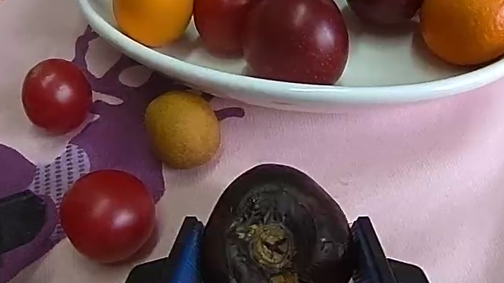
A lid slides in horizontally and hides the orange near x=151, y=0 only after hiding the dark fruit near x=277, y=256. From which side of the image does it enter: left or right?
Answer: right
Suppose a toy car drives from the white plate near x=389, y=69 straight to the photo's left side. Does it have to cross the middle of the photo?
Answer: yes
